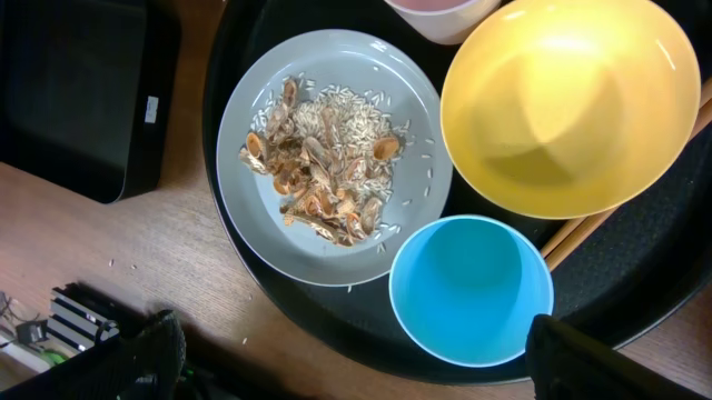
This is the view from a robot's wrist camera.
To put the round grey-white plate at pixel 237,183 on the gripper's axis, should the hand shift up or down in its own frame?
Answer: For pointing at the round grey-white plate at pixel 237,183, the required vertical shift in the tool frame is down.
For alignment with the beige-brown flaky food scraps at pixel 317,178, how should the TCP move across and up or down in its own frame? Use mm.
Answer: You'd move 27 millimeters to the left and 26 millimeters down.
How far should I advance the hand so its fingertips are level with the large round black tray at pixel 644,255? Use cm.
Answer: Around 12 centimeters forward.
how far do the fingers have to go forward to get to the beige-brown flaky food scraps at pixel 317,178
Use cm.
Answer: 18 centimeters more.
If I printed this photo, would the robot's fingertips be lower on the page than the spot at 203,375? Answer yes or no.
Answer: No.
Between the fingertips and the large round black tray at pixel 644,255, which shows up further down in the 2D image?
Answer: In the 2D image, the fingertips appear further down.
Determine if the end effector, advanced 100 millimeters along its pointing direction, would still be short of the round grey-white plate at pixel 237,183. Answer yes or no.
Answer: Yes.
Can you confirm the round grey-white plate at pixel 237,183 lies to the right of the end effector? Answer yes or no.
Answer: No.
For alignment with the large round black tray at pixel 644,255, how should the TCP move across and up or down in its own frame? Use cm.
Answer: The sideways and vertical offset from the gripper's axis to the large round black tray at pixel 644,255 is 18 centimeters to the right and 5 centimeters down.
